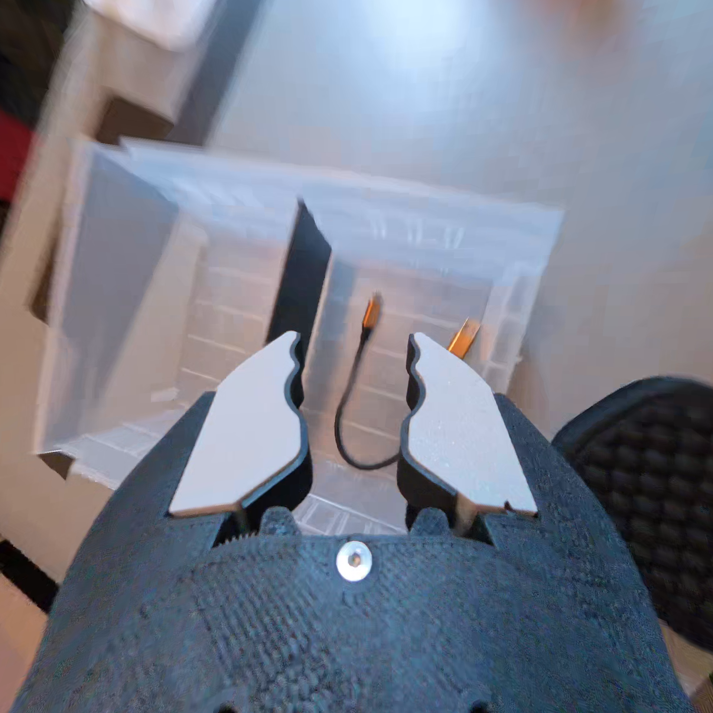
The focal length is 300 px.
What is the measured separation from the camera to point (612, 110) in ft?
0.690

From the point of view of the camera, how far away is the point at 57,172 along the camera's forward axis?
32.3 centimetres

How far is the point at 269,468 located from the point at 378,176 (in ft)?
0.835

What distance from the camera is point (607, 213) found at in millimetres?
213

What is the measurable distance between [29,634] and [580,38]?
713mm

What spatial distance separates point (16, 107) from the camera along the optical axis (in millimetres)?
1237

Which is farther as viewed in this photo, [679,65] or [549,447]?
[679,65]

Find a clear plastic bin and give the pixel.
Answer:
(116, 270)

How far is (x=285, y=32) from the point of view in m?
0.262

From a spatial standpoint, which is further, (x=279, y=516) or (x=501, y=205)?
(x=501, y=205)

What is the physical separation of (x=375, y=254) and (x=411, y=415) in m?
0.185

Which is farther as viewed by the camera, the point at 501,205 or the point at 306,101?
the point at 306,101

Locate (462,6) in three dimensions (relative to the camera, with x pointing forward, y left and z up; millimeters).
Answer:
(230, -81, 269)

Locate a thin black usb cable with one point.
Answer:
[341, 405]

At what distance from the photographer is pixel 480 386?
3.76 inches

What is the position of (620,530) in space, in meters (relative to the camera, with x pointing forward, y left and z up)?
(0.204, -0.180, -0.119)

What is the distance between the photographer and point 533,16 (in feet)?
0.719

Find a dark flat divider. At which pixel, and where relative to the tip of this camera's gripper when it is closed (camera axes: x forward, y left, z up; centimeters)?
[305,270], offset (7.0, 3.6, 5.3)

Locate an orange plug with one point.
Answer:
(371, 312)

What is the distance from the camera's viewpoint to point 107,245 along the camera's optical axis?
0.703 ft

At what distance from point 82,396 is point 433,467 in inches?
10.67
